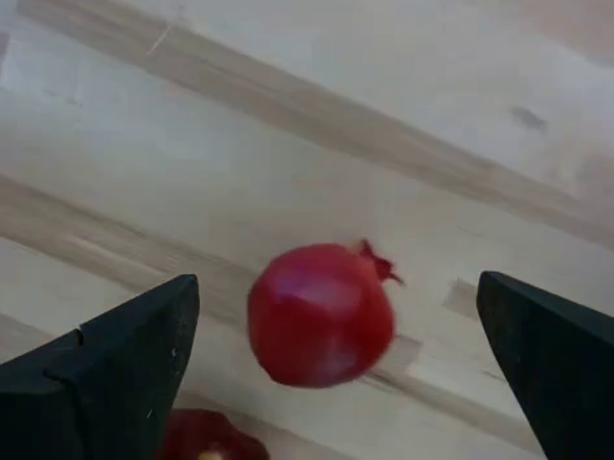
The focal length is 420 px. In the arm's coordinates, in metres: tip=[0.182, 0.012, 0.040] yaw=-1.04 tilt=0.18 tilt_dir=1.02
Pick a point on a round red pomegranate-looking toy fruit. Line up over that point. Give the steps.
Round red pomegranate-looking toy fruit: pixel (321, 315)
Where the gripper would land: (349, 277)
Error right in the image ≈ -0.008 m
Error up in the image ≈ -0.008 m
Image right, in the arm's axes = (cos(yaw), sin(yaw)) = (cos(-1.04), sin(-1.04)) = (0.506, -0.862)
Image up, in the arm's axes = (-sin(yaw), cos(yaw)) = (0.862, 0.506)
Move = error right × image right + error up × image up = -0.008 × (0.506, -0.862) + (-0.008) × (0.862, 0.506) = (-0.011, 0.003) m
Goal = tip + move = (0.182, 0.012) + (-0.011, 0.003) = (0.171, 0.015) m
Length of the move = √((-0.011)² + 0.003²) = 0.011 m
Lined up to begin with (within 0.02 m)? 0.011 < 0.02, so yes
